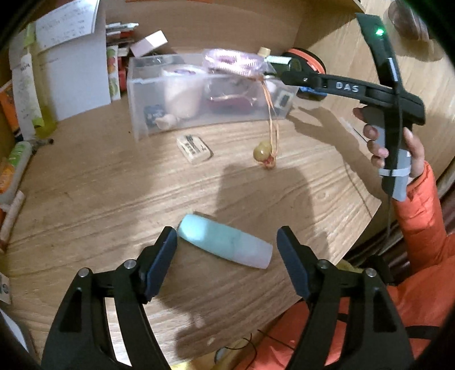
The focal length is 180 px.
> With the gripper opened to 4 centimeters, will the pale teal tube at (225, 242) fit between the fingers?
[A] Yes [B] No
A
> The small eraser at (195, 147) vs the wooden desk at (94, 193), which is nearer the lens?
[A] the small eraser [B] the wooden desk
B
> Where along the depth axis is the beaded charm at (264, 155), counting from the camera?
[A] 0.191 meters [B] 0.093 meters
A
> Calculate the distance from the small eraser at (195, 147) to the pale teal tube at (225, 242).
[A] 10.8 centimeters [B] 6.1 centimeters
A
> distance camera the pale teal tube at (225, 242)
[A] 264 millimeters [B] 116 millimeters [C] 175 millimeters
B
